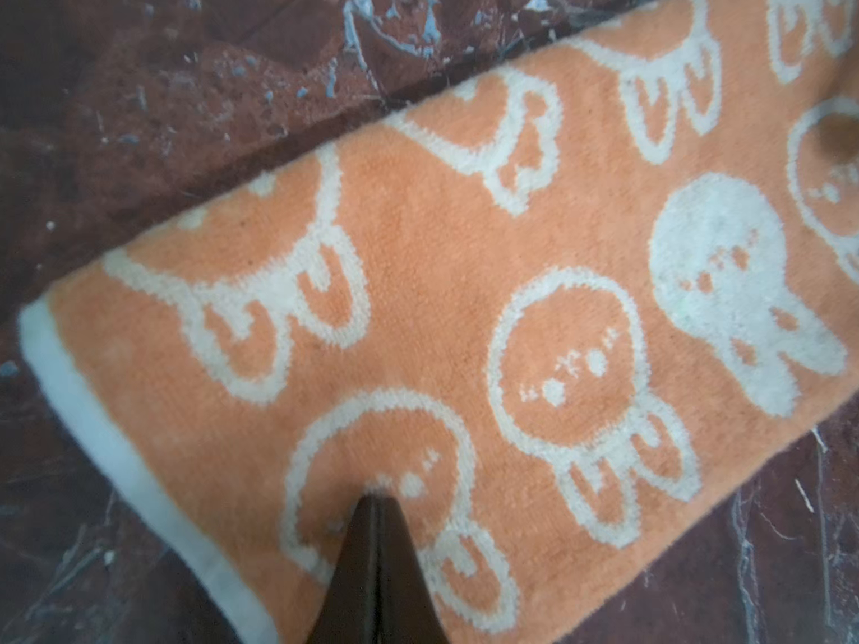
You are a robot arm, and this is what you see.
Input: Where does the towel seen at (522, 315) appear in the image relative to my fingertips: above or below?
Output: above
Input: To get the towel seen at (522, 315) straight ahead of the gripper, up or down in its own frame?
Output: up
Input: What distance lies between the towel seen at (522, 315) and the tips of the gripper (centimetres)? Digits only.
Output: 6.1
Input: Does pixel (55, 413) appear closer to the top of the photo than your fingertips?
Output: yes
